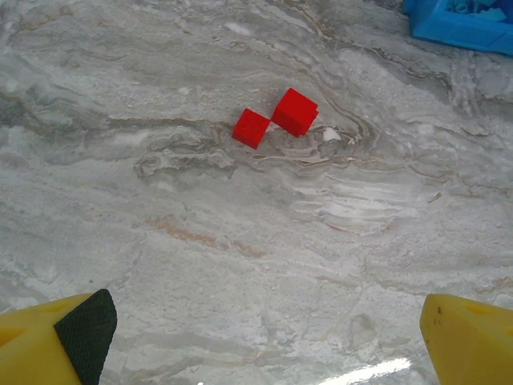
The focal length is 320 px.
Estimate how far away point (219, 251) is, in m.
0.320
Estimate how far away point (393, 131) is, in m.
0.396
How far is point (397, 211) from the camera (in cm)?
36.6
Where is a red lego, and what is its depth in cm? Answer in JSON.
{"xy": [294, 115], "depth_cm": 34.1}
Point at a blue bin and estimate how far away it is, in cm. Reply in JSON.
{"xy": [474, 24], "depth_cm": 39.4}
